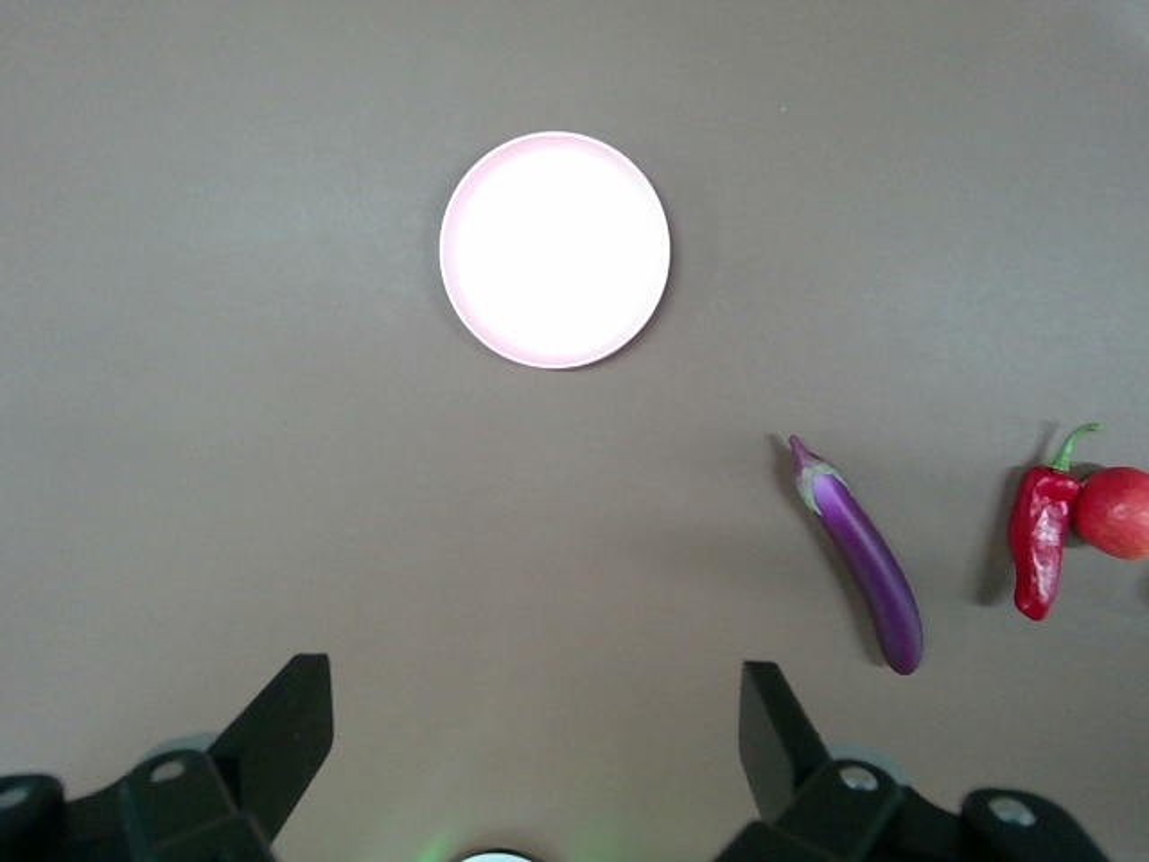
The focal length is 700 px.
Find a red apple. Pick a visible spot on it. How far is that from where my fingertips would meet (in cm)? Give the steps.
Where the fingertips would meet: pixel (536, 701), depth ≈ 16.4 cm
Red apple: pixel (1117, 512), depth ≈ 58.0 cm
Ahead = object depth - fingertip depth = 58.0 - 16.4 = 41.6 cm
Right of the fingertips ≈ 46.2 cm
Down from the fingertips ≈ 0.0 cm
Straight-line distance = √(ahead² + right² + down²) = √(41.6² + 46.2² + 0.0²) = 62.2 cm
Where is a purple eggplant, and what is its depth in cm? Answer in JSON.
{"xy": [866, 568], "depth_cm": 62.2}
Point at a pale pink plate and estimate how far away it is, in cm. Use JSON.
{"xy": [555, 250], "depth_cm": 61.4}
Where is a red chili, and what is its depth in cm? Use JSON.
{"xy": [1042, 539], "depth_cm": 60.8}
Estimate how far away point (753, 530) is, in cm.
65.5
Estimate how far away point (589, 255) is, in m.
0.613
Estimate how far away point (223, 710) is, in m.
0.706
